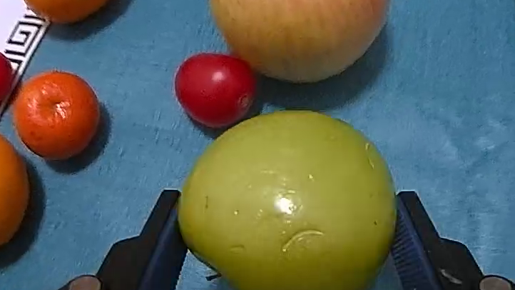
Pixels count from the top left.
### Going by the photo, to move the small mandarin seen at (55, 114) to where the green apple seen at (289, 214) is, would you go right or left?
[a] left
[b] right
b

### To get to the green apple seen at (289, 214), what vertical direction in the photo does the small mandarin seen at (55, 114) need to move in?
[a] down
[b] up
a

### For the green apple seen at (289, 214) to reach the small mandarin seen at (55, 114), which depth direction relative to the camera is needed: farther or closer?
[a] closer
[b] farther
b

### Would a finger opening of 10 cm be too small for the green apple seen at (289, 214)?
[a] No
[b] Yes
a

